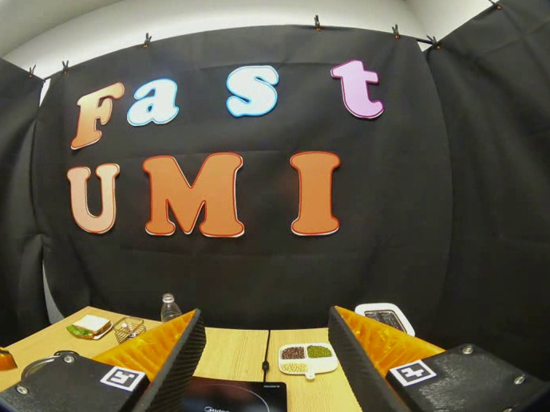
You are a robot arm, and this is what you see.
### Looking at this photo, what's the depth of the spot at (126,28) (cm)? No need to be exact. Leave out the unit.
88

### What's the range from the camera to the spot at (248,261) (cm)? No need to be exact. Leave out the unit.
84

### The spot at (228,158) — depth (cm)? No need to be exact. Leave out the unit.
83

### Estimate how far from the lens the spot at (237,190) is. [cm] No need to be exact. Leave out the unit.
83

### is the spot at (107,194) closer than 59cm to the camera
no

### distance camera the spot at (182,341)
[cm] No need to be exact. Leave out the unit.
10

